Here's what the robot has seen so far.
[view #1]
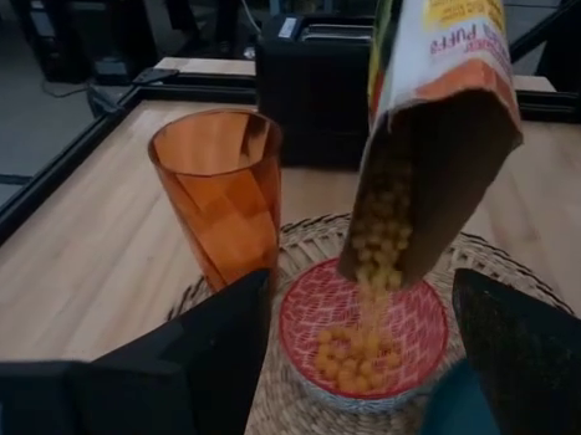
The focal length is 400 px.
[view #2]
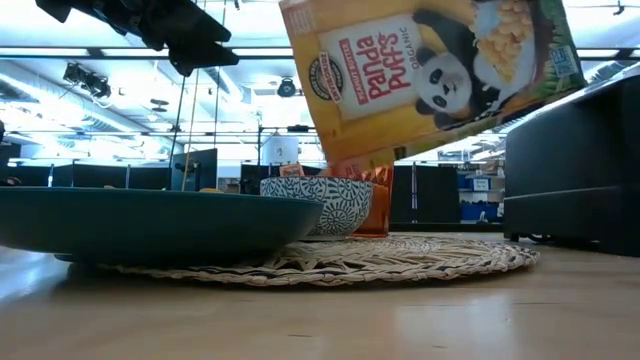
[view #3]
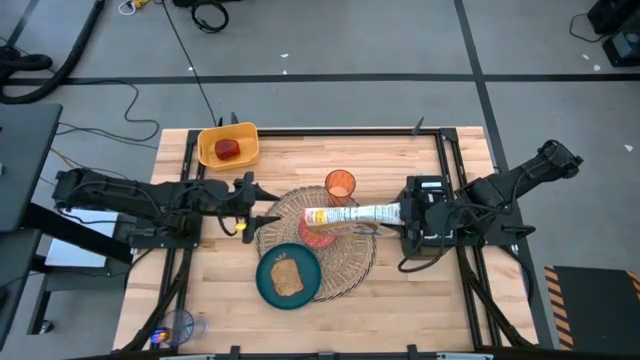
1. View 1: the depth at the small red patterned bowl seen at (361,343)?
28 cm
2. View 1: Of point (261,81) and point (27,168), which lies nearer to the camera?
point (261,81)
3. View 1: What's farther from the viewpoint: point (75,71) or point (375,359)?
point (75,71)
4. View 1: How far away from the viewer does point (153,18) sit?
351 cm
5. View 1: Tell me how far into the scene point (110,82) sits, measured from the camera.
308 cm
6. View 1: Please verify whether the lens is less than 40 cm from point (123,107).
no
